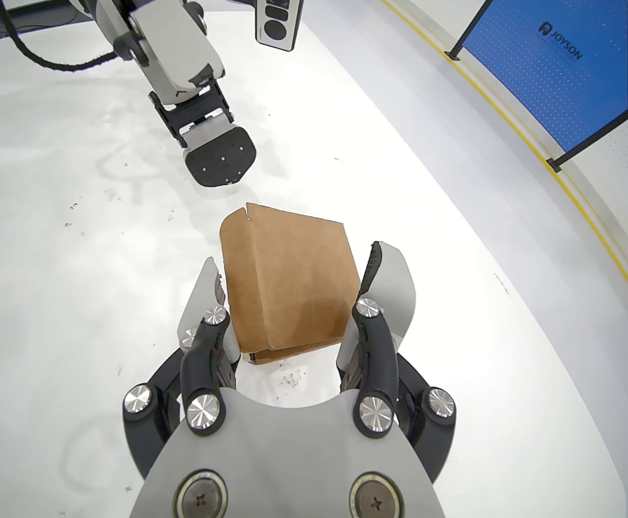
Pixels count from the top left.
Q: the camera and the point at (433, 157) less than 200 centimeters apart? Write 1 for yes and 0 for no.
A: 1
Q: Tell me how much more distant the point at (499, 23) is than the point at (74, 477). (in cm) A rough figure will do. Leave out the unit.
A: 149
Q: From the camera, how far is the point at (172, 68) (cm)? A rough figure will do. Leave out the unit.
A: 9
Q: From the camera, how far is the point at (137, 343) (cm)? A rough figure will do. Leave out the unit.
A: 19
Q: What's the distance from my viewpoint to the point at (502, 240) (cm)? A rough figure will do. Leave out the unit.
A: 128
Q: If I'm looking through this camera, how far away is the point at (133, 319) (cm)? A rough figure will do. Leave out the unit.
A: 20
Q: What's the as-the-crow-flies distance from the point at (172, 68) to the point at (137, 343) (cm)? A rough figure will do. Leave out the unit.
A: 19
